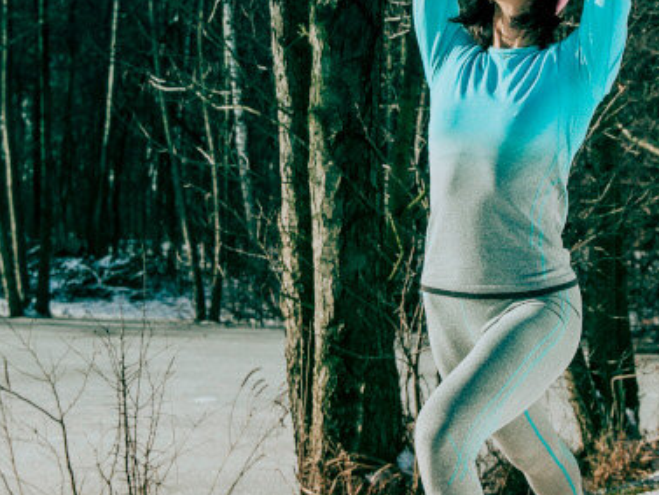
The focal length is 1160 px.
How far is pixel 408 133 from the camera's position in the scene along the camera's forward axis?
18.1 feet

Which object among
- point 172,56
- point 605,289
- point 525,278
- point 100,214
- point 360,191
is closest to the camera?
point 525,278

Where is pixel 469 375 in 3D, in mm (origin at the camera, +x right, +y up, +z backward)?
(328, -300, -2726)

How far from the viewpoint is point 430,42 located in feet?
10.1

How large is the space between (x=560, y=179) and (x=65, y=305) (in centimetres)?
1992

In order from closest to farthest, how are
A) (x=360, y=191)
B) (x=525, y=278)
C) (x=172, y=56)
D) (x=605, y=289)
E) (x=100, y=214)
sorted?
(x=525, y=278) < (x=360, y=191) < (x=172, y=56) < (x=605, y=289) < (x=100, y=214)

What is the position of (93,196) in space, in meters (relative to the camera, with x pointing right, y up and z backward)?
(-5.15, 1.11, -25.05)

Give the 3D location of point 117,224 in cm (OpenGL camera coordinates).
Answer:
(-479, 52, -2604)

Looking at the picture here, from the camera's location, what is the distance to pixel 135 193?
102 ft

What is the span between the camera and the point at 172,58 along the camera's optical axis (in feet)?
20.4

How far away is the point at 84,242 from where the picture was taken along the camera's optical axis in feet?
88.8

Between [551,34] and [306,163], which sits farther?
[306,163]

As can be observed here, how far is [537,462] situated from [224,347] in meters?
10.00

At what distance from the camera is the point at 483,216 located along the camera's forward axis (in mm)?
2784

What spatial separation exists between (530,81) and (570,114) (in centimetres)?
12

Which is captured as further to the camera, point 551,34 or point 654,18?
point 654,18

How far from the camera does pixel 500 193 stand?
276 cm

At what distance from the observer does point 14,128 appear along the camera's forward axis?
18689 millimetres

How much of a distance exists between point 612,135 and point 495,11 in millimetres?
3765

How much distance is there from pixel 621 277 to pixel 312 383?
3.35m

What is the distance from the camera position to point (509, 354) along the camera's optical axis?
2.73 meters

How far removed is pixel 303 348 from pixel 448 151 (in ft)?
7.92
